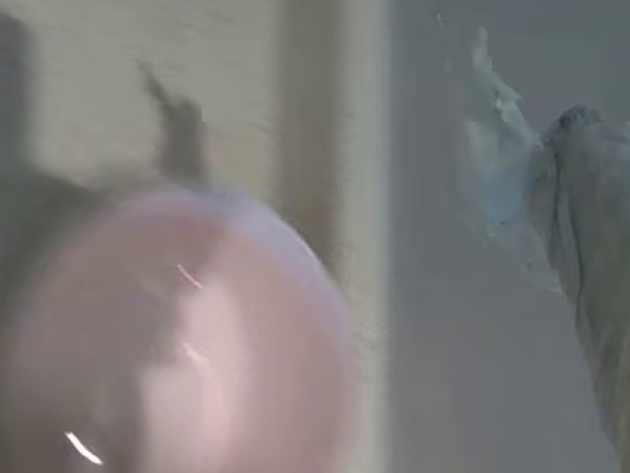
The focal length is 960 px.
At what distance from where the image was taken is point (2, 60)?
0.307m

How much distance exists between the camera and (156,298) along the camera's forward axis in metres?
0.337

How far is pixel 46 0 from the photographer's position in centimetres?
32.0

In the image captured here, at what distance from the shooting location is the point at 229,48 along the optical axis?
36.7cm

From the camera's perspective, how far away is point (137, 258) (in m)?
0.333

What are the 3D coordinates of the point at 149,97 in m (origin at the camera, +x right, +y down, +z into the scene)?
(-0.061, -0.051, 0.343)

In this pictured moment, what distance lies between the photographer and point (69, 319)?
31.6 cm

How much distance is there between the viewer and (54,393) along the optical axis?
312 millimetres

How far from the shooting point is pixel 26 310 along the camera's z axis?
0.307 meters

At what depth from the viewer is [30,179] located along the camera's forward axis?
1.020 feet

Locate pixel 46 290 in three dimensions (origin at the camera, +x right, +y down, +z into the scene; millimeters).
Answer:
(-90, 18, 312)
